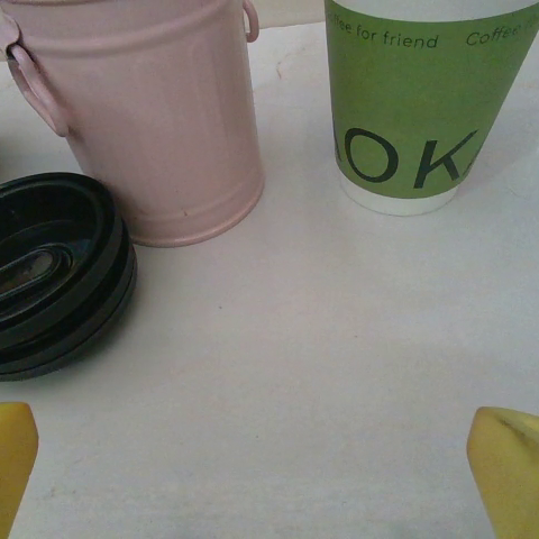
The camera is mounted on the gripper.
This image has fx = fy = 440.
Distance, please: fingertips to the cup at (422, 72). (in inches) Reply in plain English. Straight-line range from the fingertips to the cup at (422, 72): 5.2 inches.
Sideways move to line up with the black lid at (23, 272), please. (in inches) Reply in plain English. Lining my fingers up with the black lid at (23, 272) takes a sideways move of 3.8 inches to the left.
From where this photo was taken, how far away is the black lid at (23, 272), in inches? Reply in plain English. The black lid at (23, 272) is at a depth of 7.3 inches.
